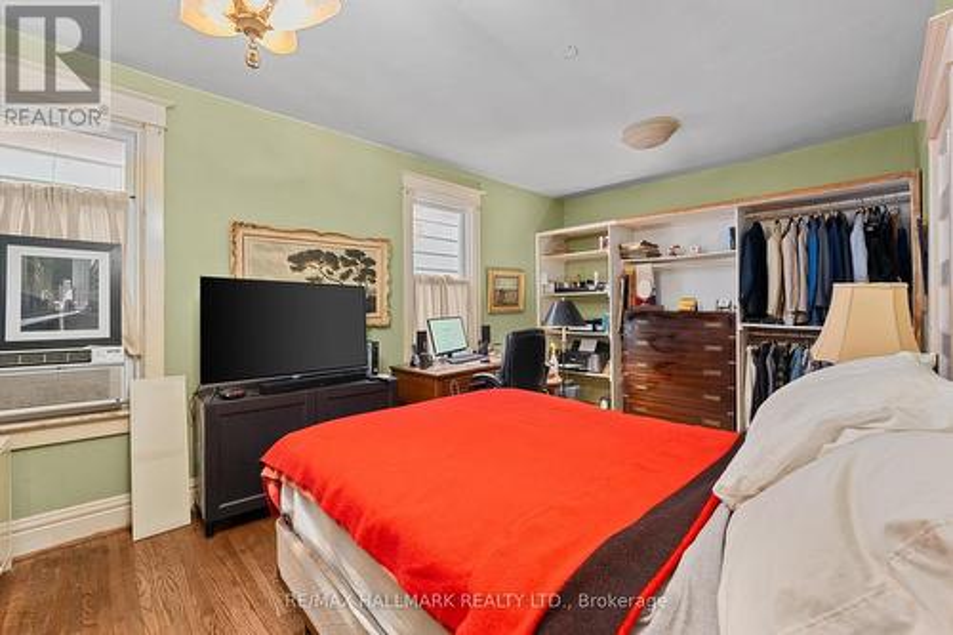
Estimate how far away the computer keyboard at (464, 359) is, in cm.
380.3
